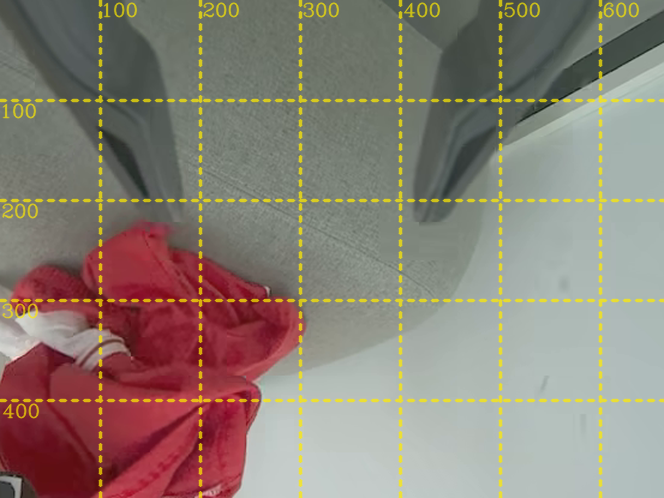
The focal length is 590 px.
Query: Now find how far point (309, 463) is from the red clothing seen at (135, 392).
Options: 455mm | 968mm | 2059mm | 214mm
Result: 455mm
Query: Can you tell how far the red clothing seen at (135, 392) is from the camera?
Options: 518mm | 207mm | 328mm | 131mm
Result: 328mm
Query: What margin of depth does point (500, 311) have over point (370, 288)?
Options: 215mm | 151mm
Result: 151mm
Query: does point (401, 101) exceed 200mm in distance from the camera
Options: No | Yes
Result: Yes
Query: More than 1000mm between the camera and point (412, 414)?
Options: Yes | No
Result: No
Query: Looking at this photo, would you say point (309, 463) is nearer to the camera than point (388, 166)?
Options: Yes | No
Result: No
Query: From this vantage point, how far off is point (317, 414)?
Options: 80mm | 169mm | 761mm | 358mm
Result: 761mm
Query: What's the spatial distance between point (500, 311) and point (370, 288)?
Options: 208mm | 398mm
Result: 208mm
